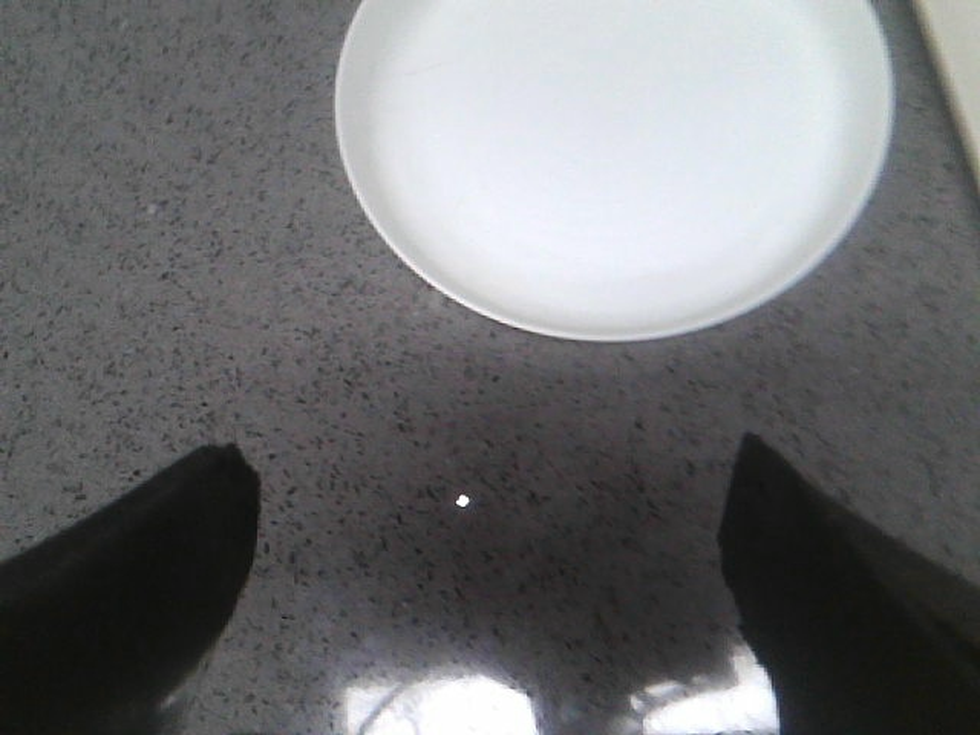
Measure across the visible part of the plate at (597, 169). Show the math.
Physical span ≈ 17.2 cm
Opposite edges: (346, 170), (879, 170)
Span in pixels = 879 - 346 = 533 px
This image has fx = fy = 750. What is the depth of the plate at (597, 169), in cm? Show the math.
Depth = focal length × physical span / span in pixels = 750 × 17.2 / 533 = 24.2 cm
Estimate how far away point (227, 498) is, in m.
0.099
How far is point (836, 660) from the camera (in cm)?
8.1
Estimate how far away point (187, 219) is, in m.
0.282
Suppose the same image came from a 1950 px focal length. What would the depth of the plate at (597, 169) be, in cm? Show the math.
Depth = focal length × physical span / span in pixels = 1950 × 17.2 / 533 = 62.9 cm
